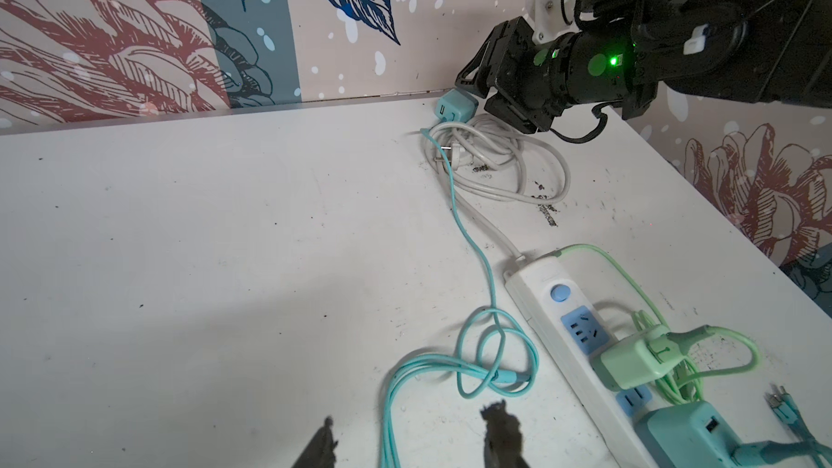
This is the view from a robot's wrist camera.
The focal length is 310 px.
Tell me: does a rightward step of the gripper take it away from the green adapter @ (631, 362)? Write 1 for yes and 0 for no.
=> 0
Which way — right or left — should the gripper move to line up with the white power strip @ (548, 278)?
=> Right
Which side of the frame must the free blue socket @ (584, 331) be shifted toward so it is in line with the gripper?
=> Left
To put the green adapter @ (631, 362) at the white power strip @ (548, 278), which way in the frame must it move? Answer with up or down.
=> Up
